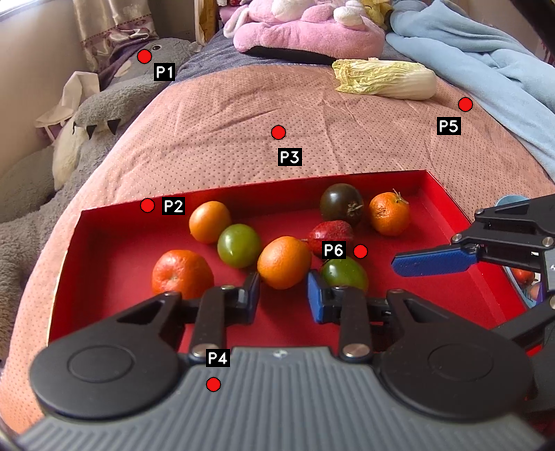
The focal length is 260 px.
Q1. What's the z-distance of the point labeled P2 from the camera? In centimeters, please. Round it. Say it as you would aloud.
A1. nineteen centimetres

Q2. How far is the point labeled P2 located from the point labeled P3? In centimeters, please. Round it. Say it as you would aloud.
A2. nineteen centimetres

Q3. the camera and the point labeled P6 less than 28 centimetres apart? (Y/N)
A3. Y

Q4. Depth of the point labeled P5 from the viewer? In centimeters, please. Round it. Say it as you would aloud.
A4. forty-one centimetres

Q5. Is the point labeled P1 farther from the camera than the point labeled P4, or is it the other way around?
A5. the point labeled P1

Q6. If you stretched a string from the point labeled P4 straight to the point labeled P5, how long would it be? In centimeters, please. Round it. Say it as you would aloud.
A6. sixty-one centimetres

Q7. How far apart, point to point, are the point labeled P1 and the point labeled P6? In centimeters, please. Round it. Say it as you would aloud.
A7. one hundred twenty-one centimetres

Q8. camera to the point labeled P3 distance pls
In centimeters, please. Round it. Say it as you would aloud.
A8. thirty-one centimetres

